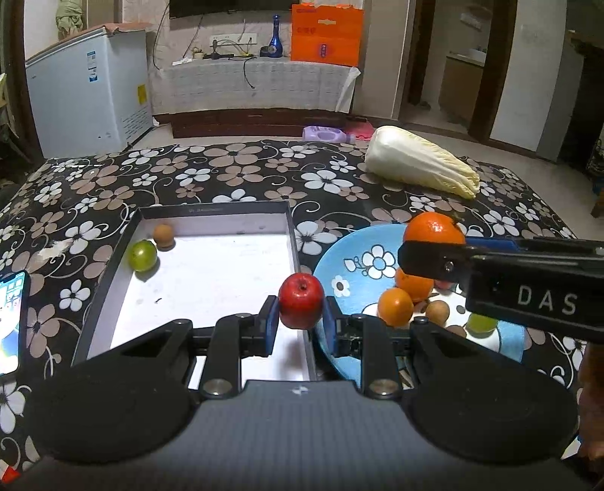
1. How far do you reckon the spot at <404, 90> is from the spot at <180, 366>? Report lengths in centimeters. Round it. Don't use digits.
Two hundred thirty-six centimetres
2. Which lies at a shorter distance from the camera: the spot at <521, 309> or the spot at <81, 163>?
The spot at <521, 309>
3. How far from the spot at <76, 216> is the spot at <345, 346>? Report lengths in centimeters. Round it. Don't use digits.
Forty-three centimetres
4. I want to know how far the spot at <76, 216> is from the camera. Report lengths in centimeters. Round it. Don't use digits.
Thirty-three centimetres
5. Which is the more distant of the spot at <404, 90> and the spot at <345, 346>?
The spot at <404, 90>
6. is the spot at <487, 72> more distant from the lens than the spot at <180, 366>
Yes
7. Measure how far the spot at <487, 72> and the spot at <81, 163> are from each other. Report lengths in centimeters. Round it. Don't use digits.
Three hundred one centimetres
